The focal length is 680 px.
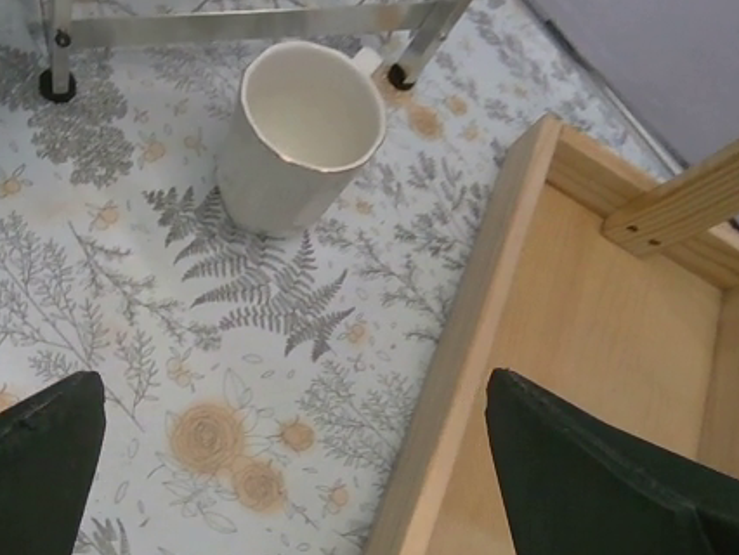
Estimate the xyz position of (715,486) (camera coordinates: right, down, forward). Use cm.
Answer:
(4.3, 2.6, 8.8)

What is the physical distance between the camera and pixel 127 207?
0.426 metres

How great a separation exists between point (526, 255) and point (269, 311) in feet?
0.690

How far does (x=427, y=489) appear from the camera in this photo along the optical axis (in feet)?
1.251

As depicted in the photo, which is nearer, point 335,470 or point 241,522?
point 241,522

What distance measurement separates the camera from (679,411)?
53.8cm

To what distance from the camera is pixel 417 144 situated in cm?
53.9

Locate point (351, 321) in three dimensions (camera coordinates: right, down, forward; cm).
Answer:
(-1.3, 3.0, 46.0)

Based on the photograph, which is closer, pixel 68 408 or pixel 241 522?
pixel 68 408

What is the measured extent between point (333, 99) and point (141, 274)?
0.158 metres

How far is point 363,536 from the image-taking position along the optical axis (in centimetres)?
41.1

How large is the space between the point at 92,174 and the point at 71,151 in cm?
2.0

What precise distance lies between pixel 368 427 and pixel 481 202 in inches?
8.14

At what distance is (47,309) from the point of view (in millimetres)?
383

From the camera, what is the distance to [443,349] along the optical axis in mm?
466

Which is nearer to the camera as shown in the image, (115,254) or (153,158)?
(115,254)

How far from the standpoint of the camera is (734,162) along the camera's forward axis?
47.3 cm

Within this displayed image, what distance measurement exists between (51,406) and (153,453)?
285 mm

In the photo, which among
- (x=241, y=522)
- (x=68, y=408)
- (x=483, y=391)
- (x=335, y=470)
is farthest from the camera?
(x=483, y=391)

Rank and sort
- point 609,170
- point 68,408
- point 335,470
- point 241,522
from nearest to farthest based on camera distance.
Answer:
point 68,408
point 241,522
point 335,470
point 609,170

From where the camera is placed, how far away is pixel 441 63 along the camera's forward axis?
0.581 metres

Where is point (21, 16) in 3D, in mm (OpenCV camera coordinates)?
(-236, -178, 444)

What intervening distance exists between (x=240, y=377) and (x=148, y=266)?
91mm
